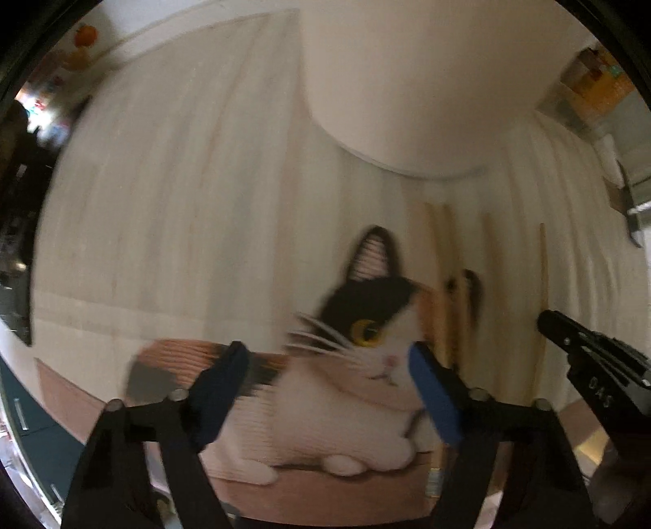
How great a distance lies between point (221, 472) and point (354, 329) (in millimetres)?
147

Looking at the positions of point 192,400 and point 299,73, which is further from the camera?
point 299,73

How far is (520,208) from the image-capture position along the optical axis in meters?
0.15

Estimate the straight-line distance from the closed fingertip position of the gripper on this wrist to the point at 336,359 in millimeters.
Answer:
17

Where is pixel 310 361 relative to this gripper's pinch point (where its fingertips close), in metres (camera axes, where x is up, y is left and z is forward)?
(-0.015, 0.010, 0.009)

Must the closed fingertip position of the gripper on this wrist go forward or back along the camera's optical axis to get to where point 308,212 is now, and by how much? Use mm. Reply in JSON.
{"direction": "forward", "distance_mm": 20}

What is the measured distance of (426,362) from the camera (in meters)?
0.09

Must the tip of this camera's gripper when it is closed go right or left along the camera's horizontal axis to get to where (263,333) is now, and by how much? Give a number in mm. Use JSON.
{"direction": "left", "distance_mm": 38}

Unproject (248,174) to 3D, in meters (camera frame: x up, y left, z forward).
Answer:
(0.069, 0.053, 0.154)

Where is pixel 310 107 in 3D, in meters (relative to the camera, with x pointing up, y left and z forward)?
(0.120, 0.012, 0.149)

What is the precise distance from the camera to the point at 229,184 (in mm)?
153

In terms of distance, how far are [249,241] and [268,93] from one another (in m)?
0.13

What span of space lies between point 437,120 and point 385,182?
0.06 metres

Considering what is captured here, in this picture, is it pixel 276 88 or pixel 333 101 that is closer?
pixel 333 101

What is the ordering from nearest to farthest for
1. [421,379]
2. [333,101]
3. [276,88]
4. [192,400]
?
1. [192,400]
2. [421,379]
3. [333,101]
4. [276,88]

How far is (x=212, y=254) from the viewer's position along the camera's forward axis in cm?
14.7

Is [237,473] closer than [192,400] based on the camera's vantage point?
No

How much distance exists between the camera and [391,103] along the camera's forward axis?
95mm

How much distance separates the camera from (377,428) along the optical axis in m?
0.13

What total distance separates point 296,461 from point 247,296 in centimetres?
11.4

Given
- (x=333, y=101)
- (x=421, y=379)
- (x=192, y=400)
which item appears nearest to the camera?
(x=192, y=400)

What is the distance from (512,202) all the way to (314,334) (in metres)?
0.18

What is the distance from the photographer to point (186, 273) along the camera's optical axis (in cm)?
14.6

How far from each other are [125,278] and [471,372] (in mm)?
258

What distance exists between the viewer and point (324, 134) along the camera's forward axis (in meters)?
0.16

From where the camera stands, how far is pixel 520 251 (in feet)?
0.48

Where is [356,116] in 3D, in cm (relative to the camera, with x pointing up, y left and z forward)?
(8.7, -1.6, 11.6)
